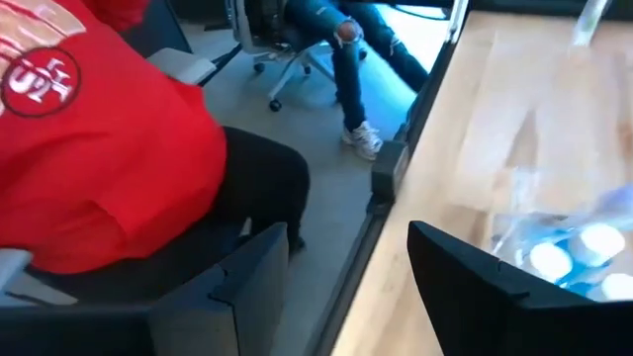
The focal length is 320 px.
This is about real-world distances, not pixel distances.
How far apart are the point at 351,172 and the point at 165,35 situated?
1345mm

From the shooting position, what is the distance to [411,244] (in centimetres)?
10.3

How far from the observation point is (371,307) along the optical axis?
29.2cm

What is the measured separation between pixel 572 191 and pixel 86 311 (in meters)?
0.42

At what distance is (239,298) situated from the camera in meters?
0.06

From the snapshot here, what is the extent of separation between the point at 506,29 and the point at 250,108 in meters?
1.43

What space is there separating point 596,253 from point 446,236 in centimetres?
19.0

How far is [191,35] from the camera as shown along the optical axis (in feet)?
7.58

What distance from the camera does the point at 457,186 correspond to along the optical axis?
35.7 cm

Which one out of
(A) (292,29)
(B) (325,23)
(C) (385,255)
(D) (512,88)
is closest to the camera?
(C) (385,255)

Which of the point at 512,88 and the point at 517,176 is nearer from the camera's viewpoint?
the point at 517,176

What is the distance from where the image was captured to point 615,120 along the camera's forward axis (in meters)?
0.38

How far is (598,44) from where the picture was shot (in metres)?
0.47

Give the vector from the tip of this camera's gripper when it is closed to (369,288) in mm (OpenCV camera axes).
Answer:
(34, 87, 194)

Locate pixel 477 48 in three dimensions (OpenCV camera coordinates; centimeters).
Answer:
(24.8, -20.6, 50.7)

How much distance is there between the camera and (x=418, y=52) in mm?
1469

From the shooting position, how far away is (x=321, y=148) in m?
1.51

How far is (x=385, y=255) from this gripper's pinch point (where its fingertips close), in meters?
0.23

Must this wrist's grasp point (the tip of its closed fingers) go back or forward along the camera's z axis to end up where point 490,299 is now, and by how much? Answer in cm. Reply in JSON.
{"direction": "back", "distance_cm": 4.6}

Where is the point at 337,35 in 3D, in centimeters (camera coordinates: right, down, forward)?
(5.7, -53.1, 118.7)

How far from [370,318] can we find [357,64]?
1154 mm

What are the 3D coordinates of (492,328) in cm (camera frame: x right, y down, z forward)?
(3.4, 3.0, 6.3)

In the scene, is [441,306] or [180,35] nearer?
[441,306]

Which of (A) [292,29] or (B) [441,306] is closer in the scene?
(B) [441,306]

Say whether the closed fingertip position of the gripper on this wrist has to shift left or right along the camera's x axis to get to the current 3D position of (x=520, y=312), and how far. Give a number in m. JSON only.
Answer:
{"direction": "right", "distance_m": 0.024}

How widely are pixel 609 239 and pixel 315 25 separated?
4.168ft

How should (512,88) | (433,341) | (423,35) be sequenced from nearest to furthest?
(433,341) < (512,88) < (423,35)
